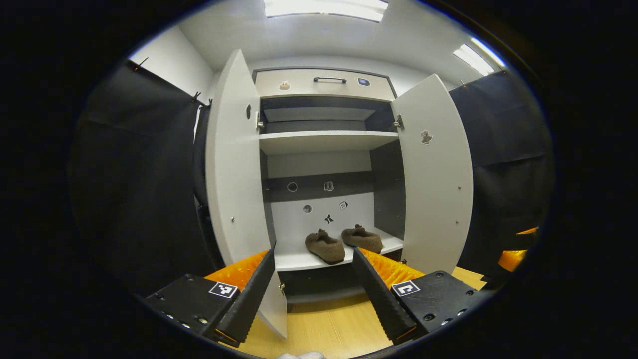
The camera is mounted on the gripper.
The camera sees the spot at (414, 145) at a depth of 17.3 inches.
A straight line from the spot at (332, 231) to the spot at (361, 75) would be 31.7 inches long.
From the viewpoint, the spot at (332, 231) is farther than the spot at (361, 75) by approximately 10.0 inches.
